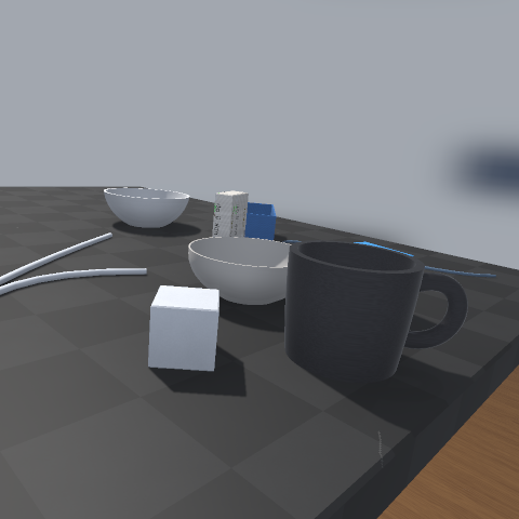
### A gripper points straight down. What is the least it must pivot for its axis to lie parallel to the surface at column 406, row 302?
roughly 3°

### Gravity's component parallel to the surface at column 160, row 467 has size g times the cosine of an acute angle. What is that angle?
roughly 90°

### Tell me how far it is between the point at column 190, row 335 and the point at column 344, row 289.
roughly 7.7 cm

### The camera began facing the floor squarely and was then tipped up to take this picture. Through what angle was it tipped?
roughly 76°

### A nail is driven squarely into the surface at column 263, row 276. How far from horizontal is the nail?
roughly 7°

